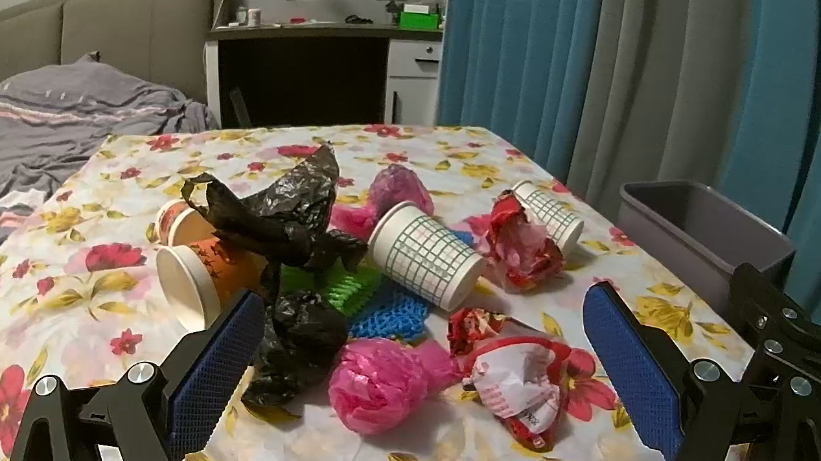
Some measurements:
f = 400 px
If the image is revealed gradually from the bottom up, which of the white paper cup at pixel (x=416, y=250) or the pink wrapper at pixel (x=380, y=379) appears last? the white paper cup
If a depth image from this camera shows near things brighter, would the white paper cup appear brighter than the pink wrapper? no
